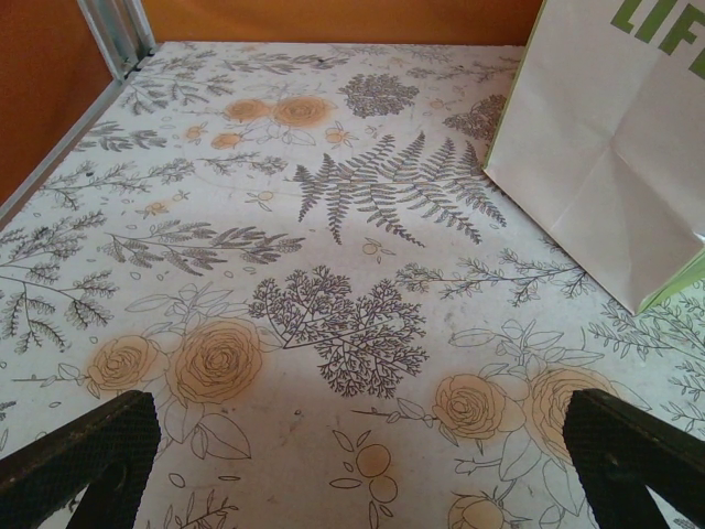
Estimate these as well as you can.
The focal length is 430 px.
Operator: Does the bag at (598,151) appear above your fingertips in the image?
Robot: Yes.
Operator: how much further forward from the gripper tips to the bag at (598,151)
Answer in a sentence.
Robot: Along the gripper's pointing direction, the bag at (598,151) lies ahead of the fingertips by 11.1 centimeters.
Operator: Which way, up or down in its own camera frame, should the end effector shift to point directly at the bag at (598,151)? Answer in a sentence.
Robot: For the jaws to point directly at the bag at (598,151), the camera frame direction is up.
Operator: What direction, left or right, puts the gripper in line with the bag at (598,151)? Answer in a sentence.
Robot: For alignment with the bag at (598,151), the direction of travel is right.
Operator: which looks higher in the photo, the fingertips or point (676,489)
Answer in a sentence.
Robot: The fingertips are higher in the photo.
